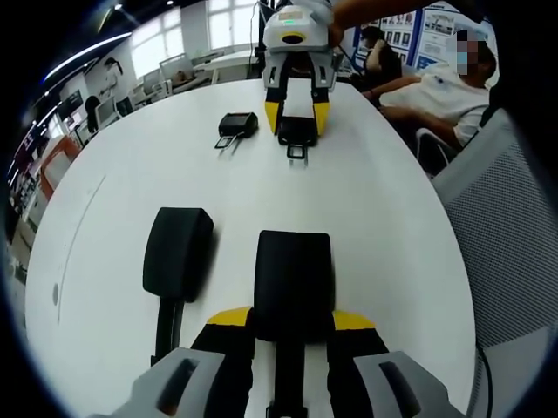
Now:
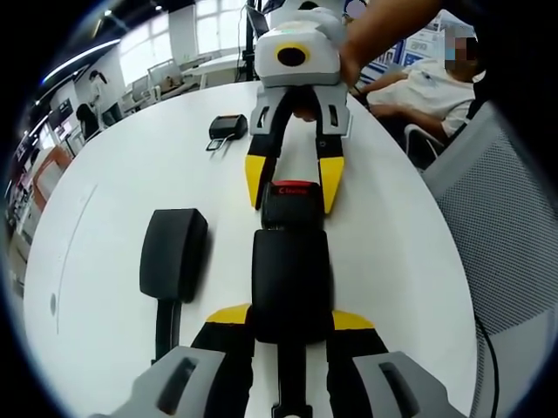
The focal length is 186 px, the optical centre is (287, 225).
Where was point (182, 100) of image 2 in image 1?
[193, 95]
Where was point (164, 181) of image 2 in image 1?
[171, 177]
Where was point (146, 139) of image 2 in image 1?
[154, 134]
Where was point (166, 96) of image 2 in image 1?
[177, 90]
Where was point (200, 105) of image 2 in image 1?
[211, 101]
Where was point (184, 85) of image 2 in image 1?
[196, 80]
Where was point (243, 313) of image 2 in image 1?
[244, 315]
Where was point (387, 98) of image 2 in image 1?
[400, 101]
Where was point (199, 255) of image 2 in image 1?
[203, 255]
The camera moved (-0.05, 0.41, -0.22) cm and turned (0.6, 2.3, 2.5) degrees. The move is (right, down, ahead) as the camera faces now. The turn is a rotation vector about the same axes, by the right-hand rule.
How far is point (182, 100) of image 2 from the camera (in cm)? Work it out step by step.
In image 1: (193, 95)
Lens distortion: too large to triangulate
Depth by eye ≈ 39.9 cm
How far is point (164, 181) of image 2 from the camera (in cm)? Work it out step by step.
In image 1: (171, 177)
Lens distortion: too large to triangulate
Depth by eye ≈ 19.0 cm
